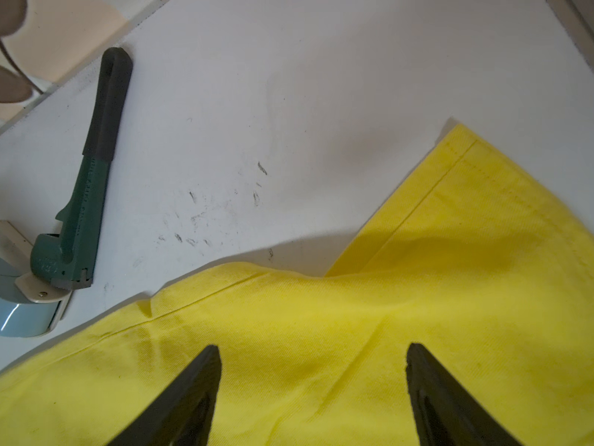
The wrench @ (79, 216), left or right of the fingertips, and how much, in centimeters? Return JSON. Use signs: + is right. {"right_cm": -21.8}
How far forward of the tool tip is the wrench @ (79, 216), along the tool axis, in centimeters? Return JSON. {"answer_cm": 14.7}
